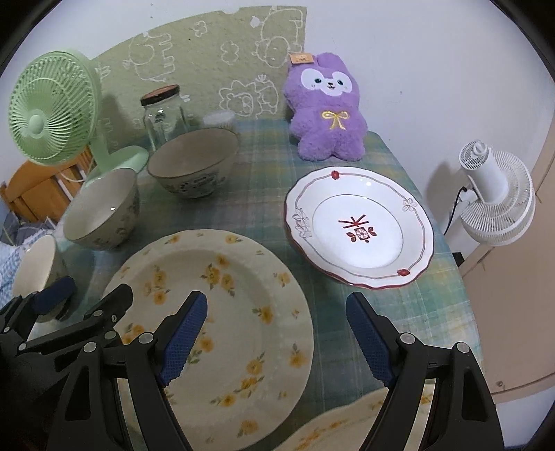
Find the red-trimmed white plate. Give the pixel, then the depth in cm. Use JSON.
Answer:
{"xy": [361, 226], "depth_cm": 24.1}

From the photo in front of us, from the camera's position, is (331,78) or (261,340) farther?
(331,78)

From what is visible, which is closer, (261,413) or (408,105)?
(261,413)

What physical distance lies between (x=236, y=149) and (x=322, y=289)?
185 mm

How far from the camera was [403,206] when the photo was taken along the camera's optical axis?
238mm

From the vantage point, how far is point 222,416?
0.359ft

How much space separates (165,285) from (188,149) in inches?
7.88

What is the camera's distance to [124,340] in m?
0.15

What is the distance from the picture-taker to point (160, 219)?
0.27m

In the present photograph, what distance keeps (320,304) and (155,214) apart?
248 millimetres

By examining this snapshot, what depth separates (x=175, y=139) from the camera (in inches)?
10.68

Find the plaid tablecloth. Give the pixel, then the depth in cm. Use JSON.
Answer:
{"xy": [264, 194], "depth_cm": 28.5}

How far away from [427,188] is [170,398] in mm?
797

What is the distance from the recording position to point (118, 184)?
23.4 cm

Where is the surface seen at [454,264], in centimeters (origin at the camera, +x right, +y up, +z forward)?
(23.6, -3.6, 20.7)

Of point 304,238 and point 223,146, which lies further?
point 223,146

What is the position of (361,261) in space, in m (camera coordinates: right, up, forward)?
(0.091, -0.025, 0.212)

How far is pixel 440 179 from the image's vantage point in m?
0.53

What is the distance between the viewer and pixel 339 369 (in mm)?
153

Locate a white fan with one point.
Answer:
(496,198)
